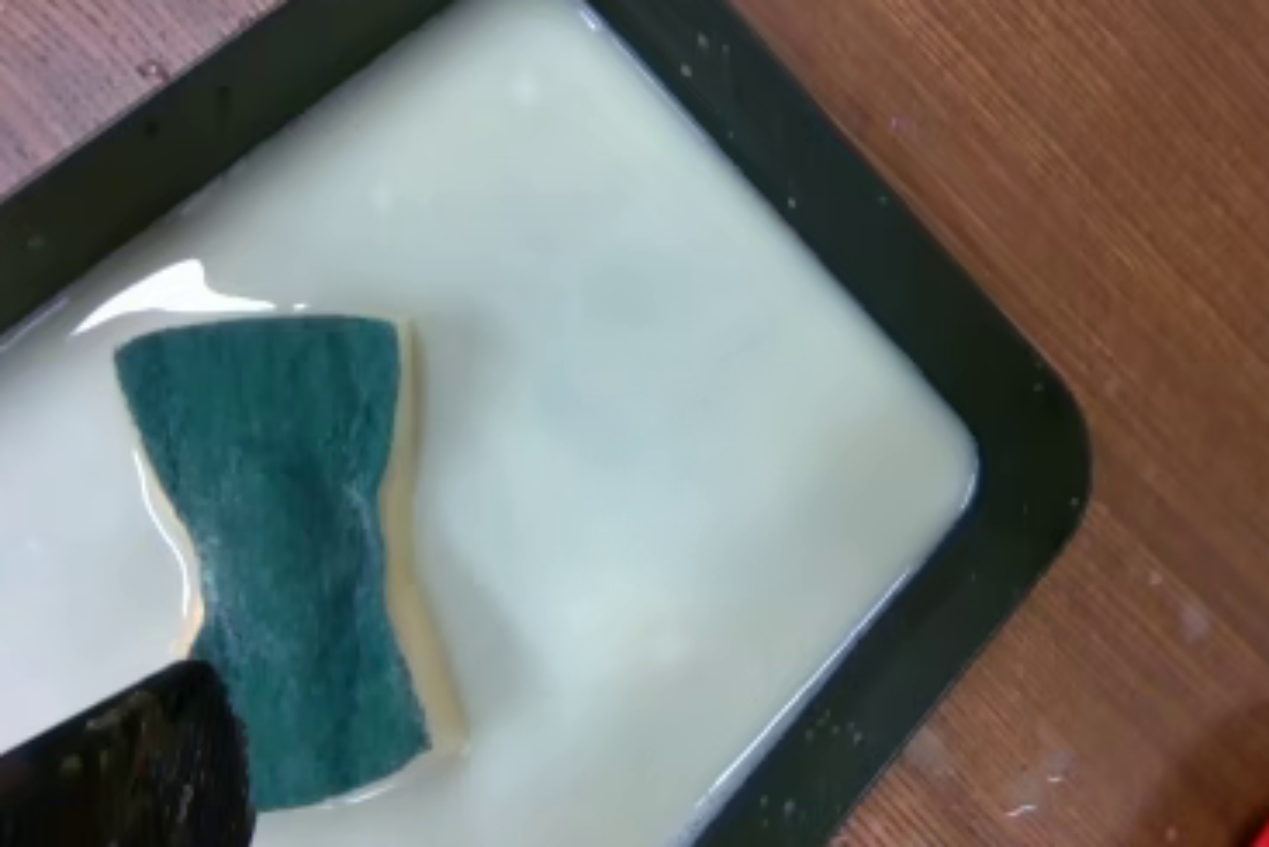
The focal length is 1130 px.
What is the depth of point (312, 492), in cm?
20.4
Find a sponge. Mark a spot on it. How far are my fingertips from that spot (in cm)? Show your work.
Where the fingertips would meet: at (793, 724), depth ≈ 9.5 cm
Sponge: at (267, 395), depth ≈ 20.2 cm
Ahead = object depth - fingertip depth = 20.2 - 9.5 = 10.7 cm
Right of the fingertips ≈ -9.6 cm
Down from the fingertips ≈ -2.1 cm
Straight-line distance = √(ahead² + right² + down²) = √(10.7² + (-9.6)² + (-2.1)²) = 14.5 cm
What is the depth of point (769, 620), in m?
0.258
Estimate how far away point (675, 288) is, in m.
0.264
